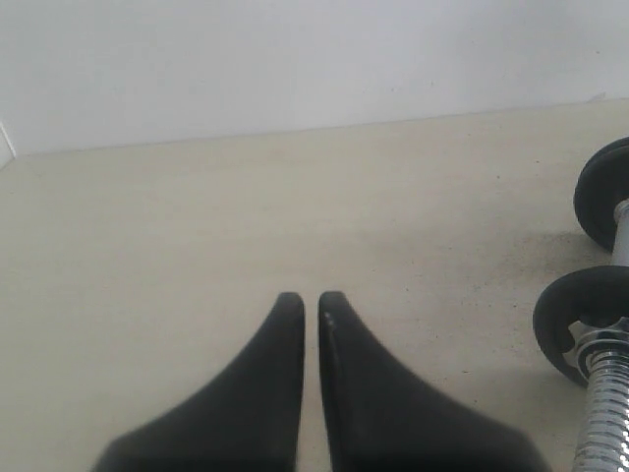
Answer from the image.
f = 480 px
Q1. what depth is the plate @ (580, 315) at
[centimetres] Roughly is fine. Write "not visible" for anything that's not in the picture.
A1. The plate @ (580, 315) appears at a camera distance of 24 cm.

